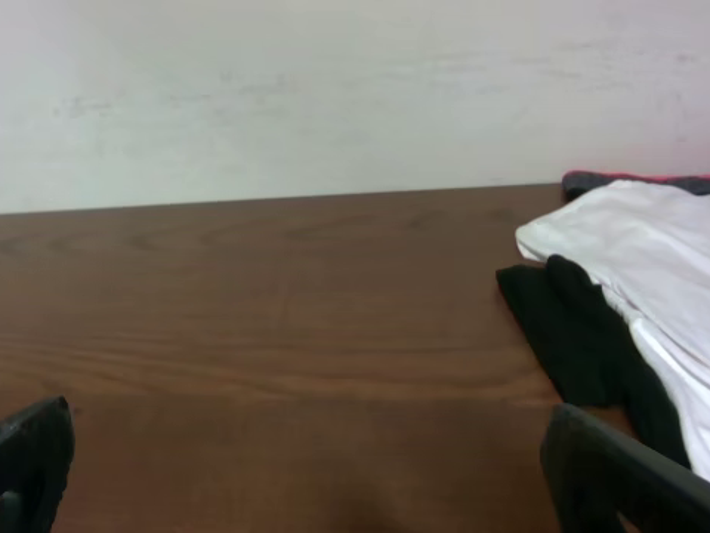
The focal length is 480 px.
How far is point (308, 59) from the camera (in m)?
0.534
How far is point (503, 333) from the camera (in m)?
0.356
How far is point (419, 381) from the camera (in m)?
0.327
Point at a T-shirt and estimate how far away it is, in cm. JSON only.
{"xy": [682, 267], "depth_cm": 36.4}
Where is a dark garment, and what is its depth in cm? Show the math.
Position in the image: (579, 333)
Edge pixels: (556, 390), (634, 344)
Apparent span = sqrt((634 - 556)**2 + (390 - 344)**2) = 91 px
Physical span ~ 5.8 cm
Depth = focal length * physical span / apparent span = 480 * 5.8 / 91 = 30.6 cm
